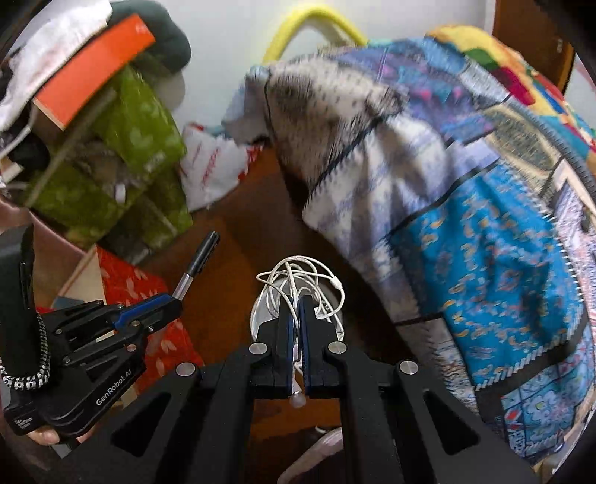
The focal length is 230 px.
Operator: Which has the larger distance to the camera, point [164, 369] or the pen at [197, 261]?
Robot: point [164, 369]
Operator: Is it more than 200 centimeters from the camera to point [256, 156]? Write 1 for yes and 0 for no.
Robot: 0
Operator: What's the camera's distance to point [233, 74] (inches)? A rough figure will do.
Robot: 30
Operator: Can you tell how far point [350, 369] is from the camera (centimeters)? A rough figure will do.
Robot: 7
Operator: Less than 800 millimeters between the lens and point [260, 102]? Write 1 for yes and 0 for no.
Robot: 1
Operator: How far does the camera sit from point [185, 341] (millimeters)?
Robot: 617
